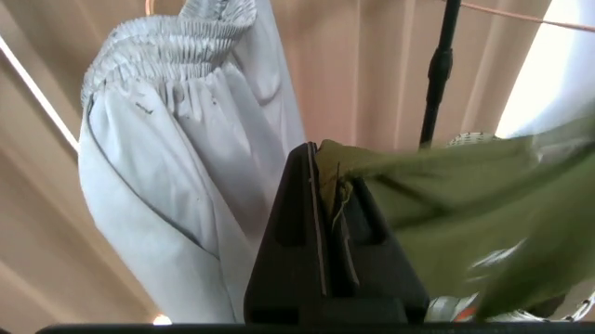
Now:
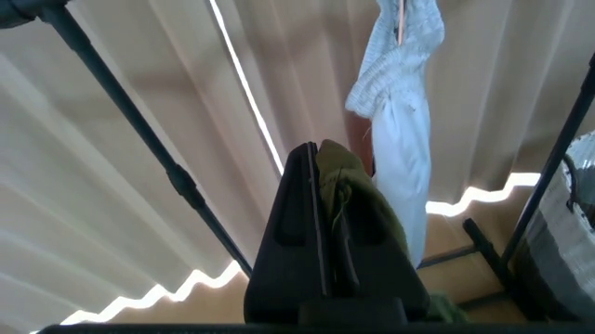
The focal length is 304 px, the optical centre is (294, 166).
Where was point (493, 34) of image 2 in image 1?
[343, 49]
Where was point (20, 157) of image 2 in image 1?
out of view
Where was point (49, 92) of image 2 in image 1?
out of view
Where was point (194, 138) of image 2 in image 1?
out of view
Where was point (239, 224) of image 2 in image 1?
[76, 299]
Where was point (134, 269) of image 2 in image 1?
out of view
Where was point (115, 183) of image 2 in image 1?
out of view
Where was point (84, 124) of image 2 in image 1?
out of view
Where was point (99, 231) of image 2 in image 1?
out of view
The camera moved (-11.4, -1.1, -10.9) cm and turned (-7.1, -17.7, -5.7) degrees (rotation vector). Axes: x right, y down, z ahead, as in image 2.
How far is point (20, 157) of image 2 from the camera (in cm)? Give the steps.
Match in image 1: out of view, so can't triangulate
Depth by eye ≈ 65.0 cm
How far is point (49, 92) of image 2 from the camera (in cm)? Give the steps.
Match in image 1: out of view, so can't triangulate
Depth by eye ≈ 55.9 cm
